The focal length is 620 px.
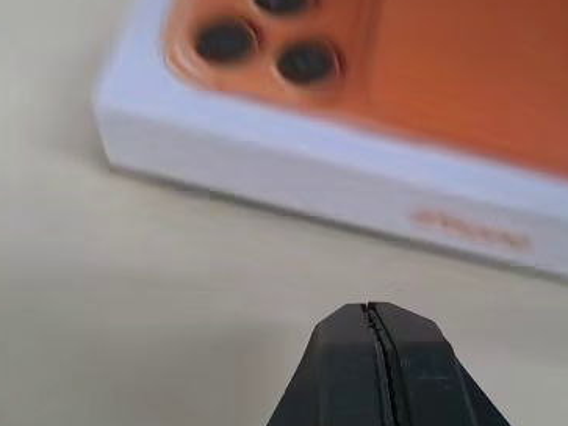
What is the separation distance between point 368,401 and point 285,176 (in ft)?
0.230

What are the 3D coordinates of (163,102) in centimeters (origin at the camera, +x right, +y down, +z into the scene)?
(-2.4, -2.1, 12.5)

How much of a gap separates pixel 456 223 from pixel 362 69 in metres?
0.037

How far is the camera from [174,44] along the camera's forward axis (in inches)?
5.07

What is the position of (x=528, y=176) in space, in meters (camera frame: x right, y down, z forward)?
(0.049, -0.007, 0.122)

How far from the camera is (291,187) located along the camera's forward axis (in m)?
0.132

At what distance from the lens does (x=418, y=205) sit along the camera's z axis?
12.7 cm

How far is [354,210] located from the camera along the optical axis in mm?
133

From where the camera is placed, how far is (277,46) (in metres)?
0.131

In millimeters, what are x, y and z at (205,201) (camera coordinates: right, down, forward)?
(-18, -3, 146)

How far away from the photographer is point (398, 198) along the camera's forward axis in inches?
4.98

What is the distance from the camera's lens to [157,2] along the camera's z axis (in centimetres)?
13.4

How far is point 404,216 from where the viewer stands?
0.131 m

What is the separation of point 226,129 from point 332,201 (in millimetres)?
27

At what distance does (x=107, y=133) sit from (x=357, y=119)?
5.2 centimetres

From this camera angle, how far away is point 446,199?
4.83 inches
